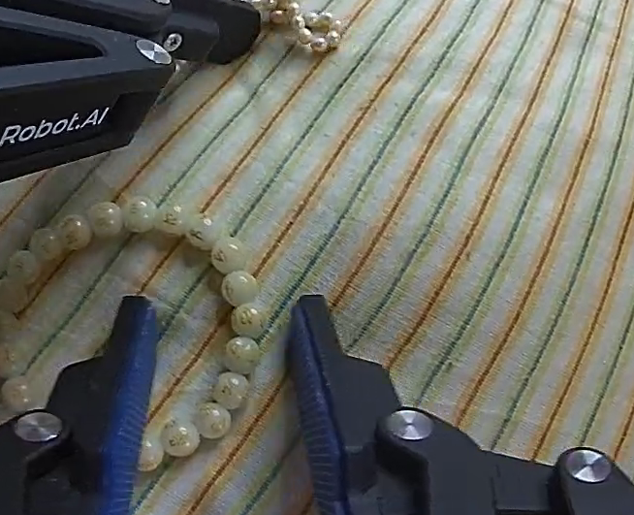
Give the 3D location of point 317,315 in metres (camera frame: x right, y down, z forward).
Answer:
(0.000, 0.011, 0.115)

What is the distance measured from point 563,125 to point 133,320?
4.64 inches

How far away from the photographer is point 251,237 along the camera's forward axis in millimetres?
129

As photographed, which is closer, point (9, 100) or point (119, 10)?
point (9, 100)

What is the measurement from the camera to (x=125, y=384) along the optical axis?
3.60 inches

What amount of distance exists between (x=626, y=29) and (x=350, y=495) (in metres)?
0.167

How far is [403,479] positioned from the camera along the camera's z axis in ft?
0.256

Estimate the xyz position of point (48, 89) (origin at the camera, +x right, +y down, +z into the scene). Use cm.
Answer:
(-3.5, -2.2, 7.1)

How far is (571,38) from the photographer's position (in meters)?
0.162

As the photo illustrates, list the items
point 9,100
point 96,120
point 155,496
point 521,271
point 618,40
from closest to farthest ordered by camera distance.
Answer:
point 9,100, point 96,120, point 155,496, point 521,271, point 618,40

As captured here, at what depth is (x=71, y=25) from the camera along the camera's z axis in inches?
3.21

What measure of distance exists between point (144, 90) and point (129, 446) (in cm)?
5.6

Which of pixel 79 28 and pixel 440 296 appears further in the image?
pixel 440 296

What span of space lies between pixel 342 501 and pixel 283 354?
5.0 centimetres

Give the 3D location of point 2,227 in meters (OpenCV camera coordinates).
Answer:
(-0.072, -0.005, 0.125)

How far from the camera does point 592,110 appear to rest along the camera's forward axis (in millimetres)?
151

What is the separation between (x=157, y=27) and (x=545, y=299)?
10.2cm

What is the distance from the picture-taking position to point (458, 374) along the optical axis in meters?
0.122

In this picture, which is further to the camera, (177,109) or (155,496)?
(177,109)

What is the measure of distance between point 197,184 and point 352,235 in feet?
0.121

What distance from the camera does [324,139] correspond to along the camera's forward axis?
0.461 ft

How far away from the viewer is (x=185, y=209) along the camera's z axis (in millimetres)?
128

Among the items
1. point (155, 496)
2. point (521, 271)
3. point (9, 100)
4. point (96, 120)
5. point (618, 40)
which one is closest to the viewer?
point (9, 100)
